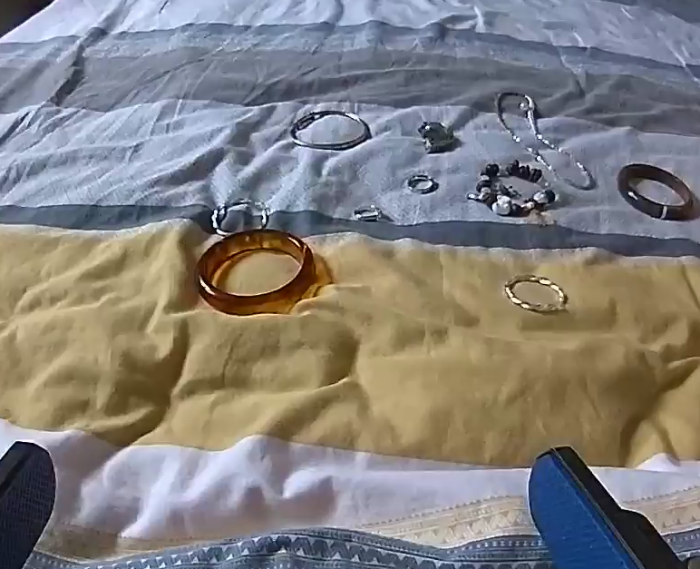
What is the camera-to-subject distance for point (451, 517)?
227mm

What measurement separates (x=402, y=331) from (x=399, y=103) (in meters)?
0.301

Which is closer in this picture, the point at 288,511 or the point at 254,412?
the point at 288,511

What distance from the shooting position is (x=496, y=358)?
29.0 centimetres

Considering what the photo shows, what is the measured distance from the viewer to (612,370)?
286mm

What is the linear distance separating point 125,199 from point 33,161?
129 mm

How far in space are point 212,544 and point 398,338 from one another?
0.149 m

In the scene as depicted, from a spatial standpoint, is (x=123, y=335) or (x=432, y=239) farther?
(x=432, y=239)

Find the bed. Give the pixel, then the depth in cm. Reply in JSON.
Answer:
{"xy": [117, 357], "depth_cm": 30.2}

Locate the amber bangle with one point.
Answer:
(257,272)

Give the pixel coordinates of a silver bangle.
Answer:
(326, 129)

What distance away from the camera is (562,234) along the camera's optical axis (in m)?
0.388

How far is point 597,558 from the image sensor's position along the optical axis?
0.266 ft

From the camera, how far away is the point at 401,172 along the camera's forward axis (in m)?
0.442

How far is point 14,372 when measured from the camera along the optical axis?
0.297 m

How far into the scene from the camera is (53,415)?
0.277 m

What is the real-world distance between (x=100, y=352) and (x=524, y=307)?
0.841 feet

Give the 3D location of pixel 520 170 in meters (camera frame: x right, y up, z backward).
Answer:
(0.142, 0.093, -0.440)

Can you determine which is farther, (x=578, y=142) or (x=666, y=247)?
(x=578, y=142)

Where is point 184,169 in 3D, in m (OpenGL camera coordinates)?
(-0.134, 0.094, -0.435)
